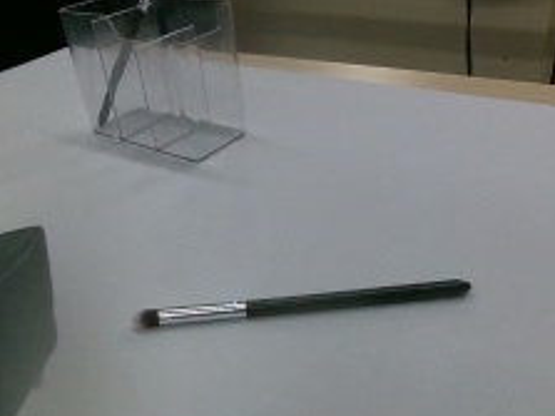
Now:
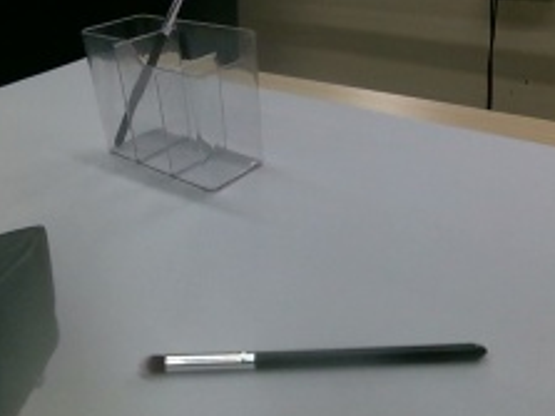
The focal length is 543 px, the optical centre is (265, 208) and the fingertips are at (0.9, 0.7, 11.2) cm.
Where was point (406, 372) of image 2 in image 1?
[394, 312]
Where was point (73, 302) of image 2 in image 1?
[65, 270]
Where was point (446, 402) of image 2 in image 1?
[433, 334]
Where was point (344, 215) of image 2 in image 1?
[329, 175]
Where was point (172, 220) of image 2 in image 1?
[159, 190]
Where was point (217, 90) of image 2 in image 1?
[197, 62]
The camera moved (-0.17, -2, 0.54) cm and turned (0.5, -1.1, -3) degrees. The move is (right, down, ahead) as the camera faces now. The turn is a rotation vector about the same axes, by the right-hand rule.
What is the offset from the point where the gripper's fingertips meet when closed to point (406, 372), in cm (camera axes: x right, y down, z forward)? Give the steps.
In image 1: (394, 312)
Lens distortion: small
Corrected for the turn = (394, 312) rotated by (-0.5, 1.1, 3) degrees = (400, 324)
Disparity in y = 324 - 372 = -48 px
Pixels from centre = 324 - 208 = 116 px
Depth = (focal length * move down - pixels from centre * move ahead) / disparity = (543 * (-2) - 116 * 0.54) / (-48) = (-1086 - 62.64) / (-48) = -1148.64 / (-48) = 23.9 cm
Right of the camera = (x - centre x) * depth / focal length = (406 - 265) * 23.9 / 543 = 6.2 cm
Down from the camera = (y - centre y) * depth / focal length = (372 - 208) * 23.9 / 543 = 7.2 cm
Offset = (right, down, depth) - fingertips = (6.2, 7.2, 23.9) - (0.9, 0.7, 11.2) = (5.3, 6.5, 12.7) cm
Between the fingers? no
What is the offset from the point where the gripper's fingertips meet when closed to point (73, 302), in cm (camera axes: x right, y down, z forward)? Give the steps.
In image 1: (65, 270)
Lens distortion: small
Corrected for the turn = (65, 270) rotated by (-0.5, 1.1, 3) degrees = (74, 264)
Disparity in y = 264 - 302 = -38 px
Pixels from centre = 264 - 208 = 56 px
Depth = (focal length * move down - pixels from centre * move ahead) / disparity = (543 * (-2) - 56 * 0.54) / (-38) = (-1086 - 30.24) / (-38) = -1116.24 / (-38) = 29.4 cm
Right of the camera = (x - centre x) * depth / focal length = (73 - 265) * 29.4 / 543 = -10.4 cm
Down from the camera = (y - centre y) * depth / focal length = (302 - 208) * 29.4 / 543 = 5.1 cm
Offset = (right, down, depth) - fingertips = (-10.4, 5.1, 29.4) - (0.9, 0.7, 11.2) = (-11.3, 4.4, 18.2) cm
Between the fingers? no
